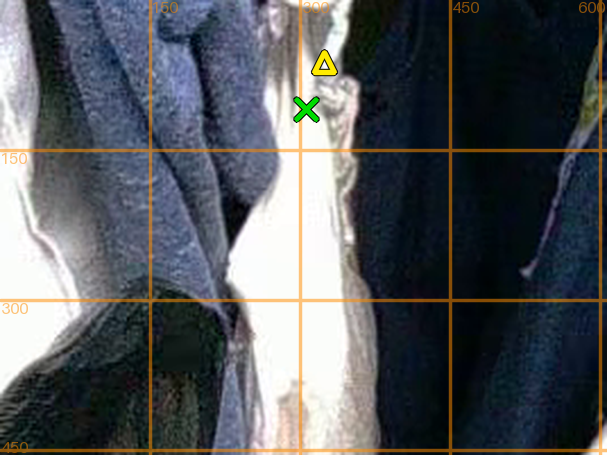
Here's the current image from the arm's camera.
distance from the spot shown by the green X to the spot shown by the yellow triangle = 24 mm.
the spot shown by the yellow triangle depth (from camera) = 260 mm.
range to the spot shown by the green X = 281 mm.
